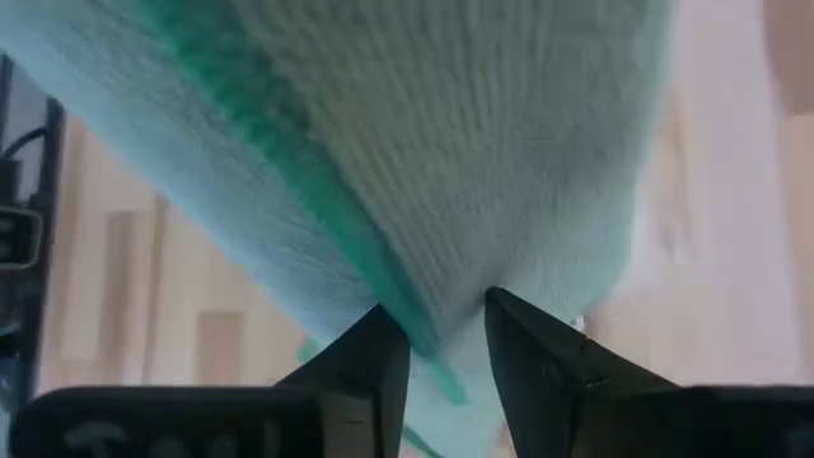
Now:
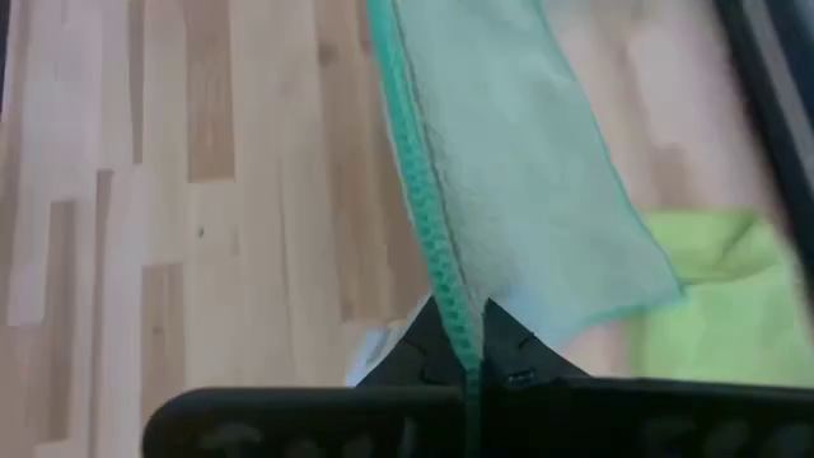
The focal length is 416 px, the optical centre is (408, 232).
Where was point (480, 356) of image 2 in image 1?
on the gripper
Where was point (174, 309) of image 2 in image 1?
[232, 375]
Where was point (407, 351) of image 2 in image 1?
on the gripper
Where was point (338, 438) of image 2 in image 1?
on the gripper
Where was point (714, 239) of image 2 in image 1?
out of view
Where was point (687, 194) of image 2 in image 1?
out of view
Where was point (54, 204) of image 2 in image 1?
[111, 213]
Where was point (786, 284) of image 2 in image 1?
out of view
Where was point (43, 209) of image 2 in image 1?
[101, 221]
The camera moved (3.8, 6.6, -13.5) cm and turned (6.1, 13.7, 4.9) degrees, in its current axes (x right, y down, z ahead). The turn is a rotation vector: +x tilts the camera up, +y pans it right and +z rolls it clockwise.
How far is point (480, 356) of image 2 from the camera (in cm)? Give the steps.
Same point in image 1: it moves with the camera, so can't triangulate
Depth ≈ 7.5 cm
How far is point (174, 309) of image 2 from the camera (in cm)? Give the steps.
Same point in image 1: (232, 375)
Lens distortion: small
Corrected for the turn = (232, 375) rotated by (-6.1, -13.7, -4.9) degrees = (104, 475)
Disparity in y = 475 − 309 = 166 px
Pixels from centre = 475 − 232 = 243 px
Depth = (focal length × move down − pixels from centre × move ahead) / disparity = (416 × 6.6 − 243 × (-13.5)) / 166 = (2745.6 − (-3280.5)) / 166 = 6026.1 / 166 = 36.3 cm
